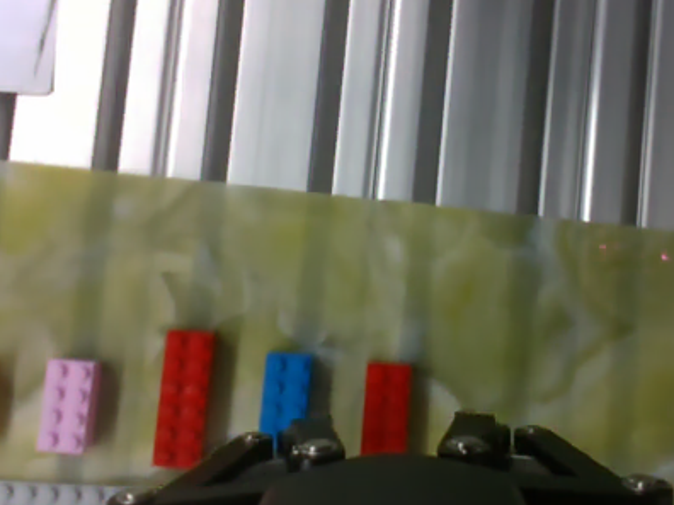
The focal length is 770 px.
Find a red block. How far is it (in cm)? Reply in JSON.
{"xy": [188, 356], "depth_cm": 26.6}
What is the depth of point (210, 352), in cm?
26.7
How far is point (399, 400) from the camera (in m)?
0.270
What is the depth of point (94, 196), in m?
0.279
